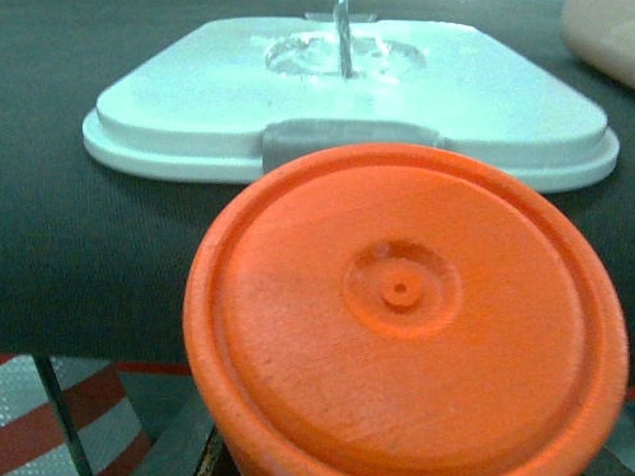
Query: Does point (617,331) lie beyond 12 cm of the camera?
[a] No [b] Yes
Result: a
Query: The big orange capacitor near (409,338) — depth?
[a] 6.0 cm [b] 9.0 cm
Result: a
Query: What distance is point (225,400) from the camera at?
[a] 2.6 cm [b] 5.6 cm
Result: b
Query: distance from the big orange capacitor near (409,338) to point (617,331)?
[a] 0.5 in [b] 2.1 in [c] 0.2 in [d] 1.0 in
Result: d
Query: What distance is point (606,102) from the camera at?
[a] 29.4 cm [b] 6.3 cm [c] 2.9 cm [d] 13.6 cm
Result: a
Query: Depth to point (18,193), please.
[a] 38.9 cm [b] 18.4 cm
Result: b
